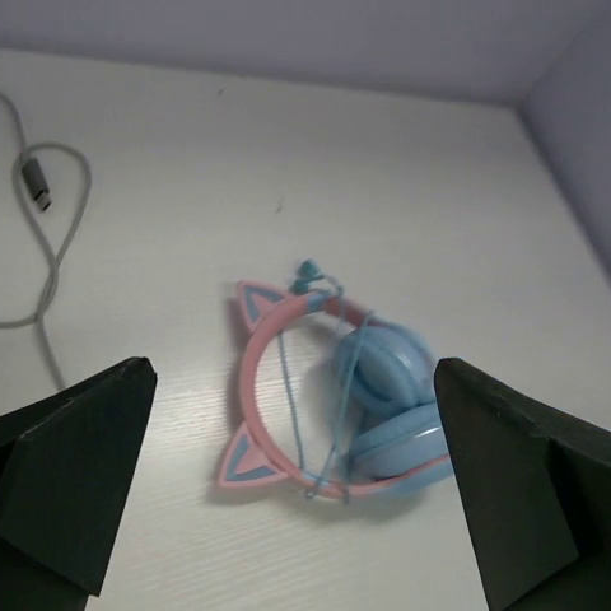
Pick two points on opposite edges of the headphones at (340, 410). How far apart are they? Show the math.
Real size ~ 16.4 cm
Edges: (333, 496), (350, 302)
Size in pixels = sqrt((350 - 333)**2 + (496 - 302)**2) = 195 px
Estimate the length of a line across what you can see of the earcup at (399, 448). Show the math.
Real size ~ 3.8 cm
Edges: (388, 420), (409, 470)
Size in pixels = sqrt((409 - 388)**2 + (470 - 420)**2) = 54 px
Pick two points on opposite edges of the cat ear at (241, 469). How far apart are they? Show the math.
Real size ~ 3.8 cm
Edges: (221, 486), (262, 452)
Size in pixels = sqrt((262 - 221)**2 + (486 - 452)**2) = 53 px
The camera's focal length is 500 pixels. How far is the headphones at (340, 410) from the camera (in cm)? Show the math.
Depth = focal length * real size / size in pixels = 500 * 16.4 / 195 = 42.1 cm
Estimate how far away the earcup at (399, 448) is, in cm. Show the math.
Depth = focal length * real size / size in pixels = 500 * 3.8 / 54 = 35.2 cm
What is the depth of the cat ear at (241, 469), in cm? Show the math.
Depth = focal length * real size / size in pixels = 500 * 3.8 / 53 = 35.8 cm
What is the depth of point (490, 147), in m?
0.70
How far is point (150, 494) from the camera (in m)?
0.35
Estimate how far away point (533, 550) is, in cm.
8.5
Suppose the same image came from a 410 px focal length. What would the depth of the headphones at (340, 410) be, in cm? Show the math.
Depth = focal length * real size / size in pixels = 410 * 16.4 / 195 = 34.5 cm
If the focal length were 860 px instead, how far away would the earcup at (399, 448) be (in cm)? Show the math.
Depth = focal length * real size / size in pixels = 860 * 3.8 / 54 = 60.5 cm
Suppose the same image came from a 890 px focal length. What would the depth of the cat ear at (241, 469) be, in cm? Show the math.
Depth = focal length * real size / size in pixels = 890 * 3.8 / 53 = 63.8 cm
